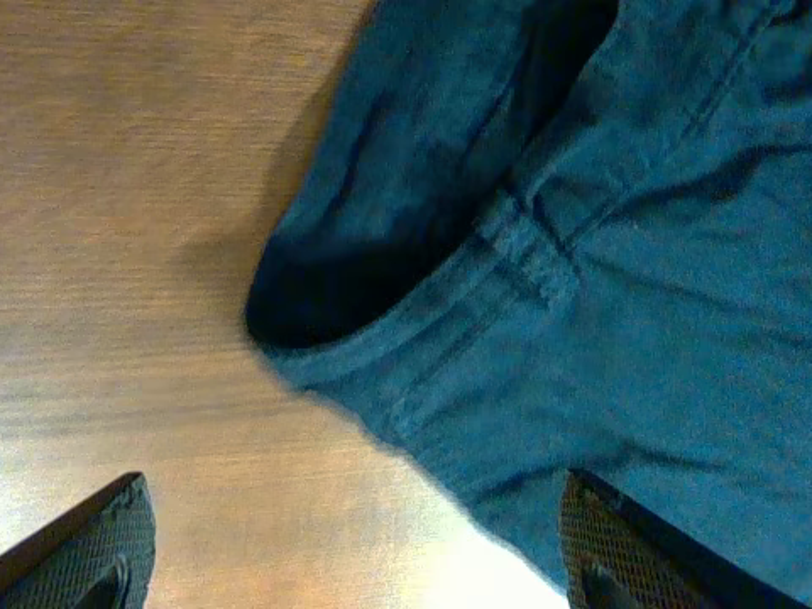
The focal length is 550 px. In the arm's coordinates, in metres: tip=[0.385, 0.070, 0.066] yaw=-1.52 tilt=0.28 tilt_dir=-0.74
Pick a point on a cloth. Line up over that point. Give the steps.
Cloth: pixel (579, 278)
Spot straight below the gripper: (315, 372)
Gap right in the picture ≈ 0.081 m
Gap up in the picture ≈ 0.023 m
Picture right, in the arm's axes = (cos(yaw), sin(yaw)) = (cos(-1.52), sin(-1.52)) = (0.051, -0.999)
Picture up, in the arm's axes = (-sin(yaw), cos(yaw)) = (0.999, 0.051)
Move = gap right · picture right + gap up · picture up = 0.081 · (0.051, -0.999) + 0.023 · (0.999, 0.051) = (0.027, -0.080) m
New position = tip + move = (0.385, 0.070) + (0.027, -0.080) = (0.412, -0.010) m
Distance to move = √(0.027² + (-0.080)²) = 0.084 m
Lined up before moving (within 0.02 m)? 0.084 ≥ 0.02, so no
